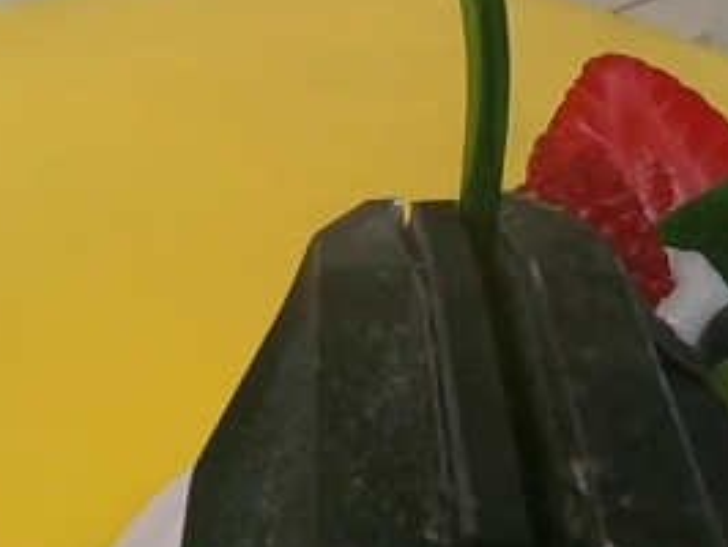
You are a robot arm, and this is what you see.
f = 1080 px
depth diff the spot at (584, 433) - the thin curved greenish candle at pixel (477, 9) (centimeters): -2.4
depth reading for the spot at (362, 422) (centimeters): 6.3
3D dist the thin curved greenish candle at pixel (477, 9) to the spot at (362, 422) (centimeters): 4.0
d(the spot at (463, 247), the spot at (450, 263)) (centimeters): 0.4
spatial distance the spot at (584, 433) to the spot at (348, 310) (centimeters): 1.7
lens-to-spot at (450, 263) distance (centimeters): 7.7
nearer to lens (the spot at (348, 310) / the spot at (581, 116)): spot at (348, 310)
